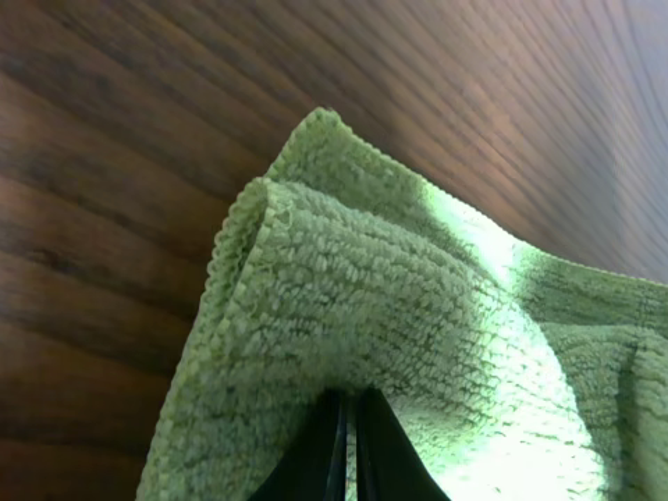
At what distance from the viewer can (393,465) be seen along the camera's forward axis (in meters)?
0.061

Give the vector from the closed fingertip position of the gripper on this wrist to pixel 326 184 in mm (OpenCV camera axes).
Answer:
(-4, -48, 1)

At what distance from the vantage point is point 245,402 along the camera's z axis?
0.271 ft

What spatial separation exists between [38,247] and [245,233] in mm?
32

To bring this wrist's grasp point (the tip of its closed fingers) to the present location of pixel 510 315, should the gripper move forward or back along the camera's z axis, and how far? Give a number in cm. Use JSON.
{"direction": "forward", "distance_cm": 2.7}

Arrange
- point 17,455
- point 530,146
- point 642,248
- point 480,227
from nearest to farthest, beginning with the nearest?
point 17,455, point 480,227, point 530,146, point 642,248

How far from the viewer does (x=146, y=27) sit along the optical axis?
76mm

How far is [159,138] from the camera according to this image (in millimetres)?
78

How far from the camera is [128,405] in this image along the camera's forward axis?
3.05 inches

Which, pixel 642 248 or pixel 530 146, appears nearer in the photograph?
pixel 530 146

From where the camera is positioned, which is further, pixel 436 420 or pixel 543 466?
pixel 543 466

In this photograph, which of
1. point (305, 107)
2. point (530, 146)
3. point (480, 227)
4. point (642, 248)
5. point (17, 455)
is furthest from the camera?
point (642, 248)

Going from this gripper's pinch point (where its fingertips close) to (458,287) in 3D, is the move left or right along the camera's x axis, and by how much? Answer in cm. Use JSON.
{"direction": "right", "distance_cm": 2.8}

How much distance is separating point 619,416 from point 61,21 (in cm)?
17.9

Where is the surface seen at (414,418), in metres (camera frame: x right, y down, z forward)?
(0.019, 0.040, 0.108)

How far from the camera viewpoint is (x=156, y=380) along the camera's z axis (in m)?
0.080

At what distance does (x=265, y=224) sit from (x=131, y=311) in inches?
1.05

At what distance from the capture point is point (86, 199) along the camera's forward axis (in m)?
0.072

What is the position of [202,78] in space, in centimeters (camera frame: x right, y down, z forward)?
(-2.4, -3.1, 8.2)

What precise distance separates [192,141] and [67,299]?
0.034 m

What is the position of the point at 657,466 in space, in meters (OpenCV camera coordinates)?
(0.102, 0.068, 0.137)

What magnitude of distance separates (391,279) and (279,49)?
52mm

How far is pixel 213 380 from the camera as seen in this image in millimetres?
78

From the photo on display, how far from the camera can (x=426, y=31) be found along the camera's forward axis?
11.8cm

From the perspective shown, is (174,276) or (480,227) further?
(480,227)

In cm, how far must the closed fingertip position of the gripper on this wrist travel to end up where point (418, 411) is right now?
2.3

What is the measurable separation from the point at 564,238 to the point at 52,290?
0.171m
